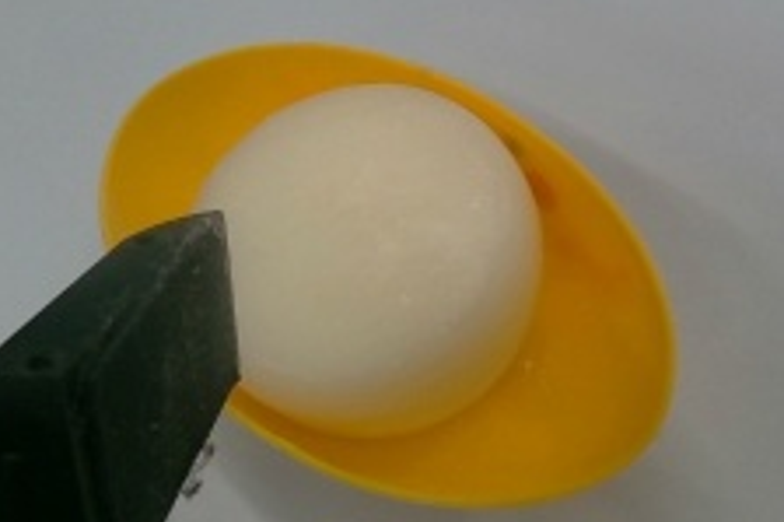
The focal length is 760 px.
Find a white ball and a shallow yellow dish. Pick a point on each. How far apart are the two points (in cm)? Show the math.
White ball: pixel (369, 194), depth ≈ 13.2 cm
Shallow yellow dish: pixel (572, 415), depth ≈ 14.1 cm
Offset across the image ≈ 5.4 cm
Depth offset = 14.1 - 13.2 = 0.9 cm
Straight-line distance = sqrt(offset across the image^2 + depth offset^2) = sqrt(5.4^2 + 0.9^2) = 5.5 cm
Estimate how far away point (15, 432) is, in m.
0.06
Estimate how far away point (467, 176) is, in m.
0.13
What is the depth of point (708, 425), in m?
0.17
